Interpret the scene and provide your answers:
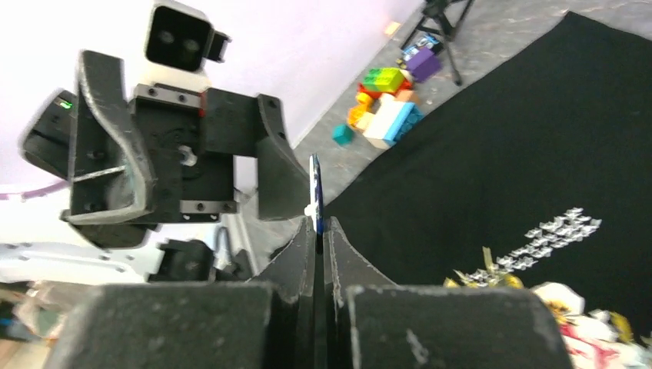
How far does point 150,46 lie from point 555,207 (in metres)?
0.35

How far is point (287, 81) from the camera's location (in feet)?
2.31

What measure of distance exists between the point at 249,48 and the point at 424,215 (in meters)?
0.48

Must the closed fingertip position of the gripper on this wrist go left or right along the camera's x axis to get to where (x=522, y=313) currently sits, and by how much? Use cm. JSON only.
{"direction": "right", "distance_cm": 2.1}

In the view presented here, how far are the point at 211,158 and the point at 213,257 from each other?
10.70 inches

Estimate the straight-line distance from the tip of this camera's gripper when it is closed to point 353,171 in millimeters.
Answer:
376

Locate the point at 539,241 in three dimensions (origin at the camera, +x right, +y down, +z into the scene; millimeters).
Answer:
(188, 49, 288)

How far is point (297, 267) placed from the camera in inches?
3.48

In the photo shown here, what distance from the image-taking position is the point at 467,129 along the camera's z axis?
0.40 meters

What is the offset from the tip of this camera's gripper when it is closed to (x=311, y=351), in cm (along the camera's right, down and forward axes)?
(-0.1, 1.4, -8.7)

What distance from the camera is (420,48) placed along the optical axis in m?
0.54

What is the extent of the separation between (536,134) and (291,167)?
0.27 m

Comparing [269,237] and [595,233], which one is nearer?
[595,233]

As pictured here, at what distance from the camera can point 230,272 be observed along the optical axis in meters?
0.58

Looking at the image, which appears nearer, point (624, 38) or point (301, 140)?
point (624, 38)

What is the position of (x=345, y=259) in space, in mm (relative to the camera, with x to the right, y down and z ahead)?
(6, 21, 95)

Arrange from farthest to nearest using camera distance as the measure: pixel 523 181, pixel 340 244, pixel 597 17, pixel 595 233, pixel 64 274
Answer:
pixel 64 274, pixel 597 17, pixel 523 181, pixel 595 233, pixel 340 244

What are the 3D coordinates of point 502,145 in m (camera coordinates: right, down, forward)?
(0.195, -0.044, 0.362)

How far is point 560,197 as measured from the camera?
296mm

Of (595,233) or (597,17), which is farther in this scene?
(597,17)

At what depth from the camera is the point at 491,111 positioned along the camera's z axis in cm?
39.5

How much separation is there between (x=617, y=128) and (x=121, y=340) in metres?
0.39

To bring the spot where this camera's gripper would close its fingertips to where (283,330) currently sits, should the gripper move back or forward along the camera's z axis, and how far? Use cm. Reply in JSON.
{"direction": "back", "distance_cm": 10.6}

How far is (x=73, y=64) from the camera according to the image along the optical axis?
555mm

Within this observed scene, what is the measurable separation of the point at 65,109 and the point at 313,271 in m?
0.26

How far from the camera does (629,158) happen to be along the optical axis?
27.5cm

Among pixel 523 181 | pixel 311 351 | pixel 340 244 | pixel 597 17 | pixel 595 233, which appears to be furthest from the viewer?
pixel 597 17
